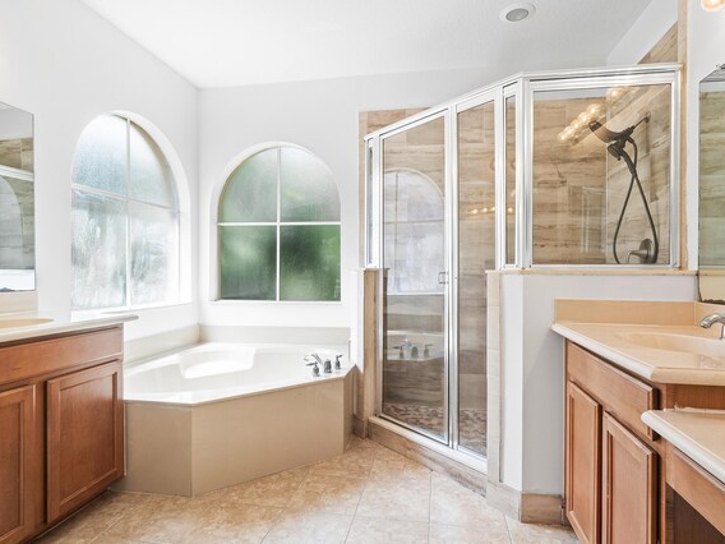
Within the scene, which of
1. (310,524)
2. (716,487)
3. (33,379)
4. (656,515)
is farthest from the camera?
(310,524)

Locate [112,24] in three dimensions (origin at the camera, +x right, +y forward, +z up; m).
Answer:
(-1.60, 2.74, 1.58)

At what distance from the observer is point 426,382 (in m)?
2.85

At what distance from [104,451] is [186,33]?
256 cm

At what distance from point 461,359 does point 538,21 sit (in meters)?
2.15

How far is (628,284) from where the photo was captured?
1.98 meters

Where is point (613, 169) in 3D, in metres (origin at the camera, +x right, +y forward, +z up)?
(1.26, 2.25, 0.52)

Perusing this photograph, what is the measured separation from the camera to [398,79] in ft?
11.4

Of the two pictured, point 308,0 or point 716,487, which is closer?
point 716,487

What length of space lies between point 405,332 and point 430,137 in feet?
4.23

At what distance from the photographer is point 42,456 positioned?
5.45 feet

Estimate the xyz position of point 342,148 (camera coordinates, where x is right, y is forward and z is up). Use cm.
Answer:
(-17, 359, 101)

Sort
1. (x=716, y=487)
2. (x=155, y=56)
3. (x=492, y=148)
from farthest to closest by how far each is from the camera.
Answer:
(x=155, y=56) > (x=492, y=148) > (x=716, y=487)

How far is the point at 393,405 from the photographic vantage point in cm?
299

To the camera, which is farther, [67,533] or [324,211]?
[324,211]

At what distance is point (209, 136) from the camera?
12.3 ft

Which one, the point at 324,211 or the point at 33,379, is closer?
the point at 33,379

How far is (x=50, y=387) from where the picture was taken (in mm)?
1696

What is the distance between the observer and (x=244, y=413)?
2321mm

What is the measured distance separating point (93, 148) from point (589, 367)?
307 cm

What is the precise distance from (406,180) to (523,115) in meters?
1.00

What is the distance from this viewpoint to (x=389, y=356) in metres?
3.06

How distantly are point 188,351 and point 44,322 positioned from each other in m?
1.35
